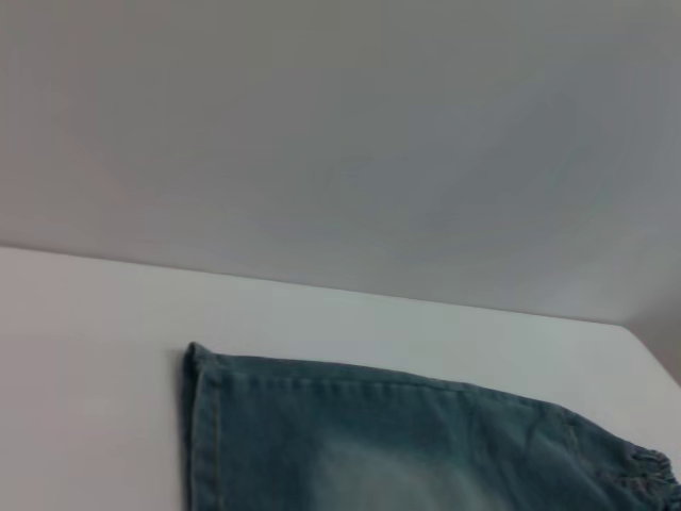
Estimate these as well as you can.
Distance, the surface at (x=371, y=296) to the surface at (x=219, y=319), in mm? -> 173 mm
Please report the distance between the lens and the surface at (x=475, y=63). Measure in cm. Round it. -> 43 cm
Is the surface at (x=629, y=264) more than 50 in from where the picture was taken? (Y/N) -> N
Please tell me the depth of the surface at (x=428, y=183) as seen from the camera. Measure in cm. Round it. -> 50 cm
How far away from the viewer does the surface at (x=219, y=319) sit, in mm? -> 459 mm
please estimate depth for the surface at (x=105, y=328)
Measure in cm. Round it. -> 40 cm
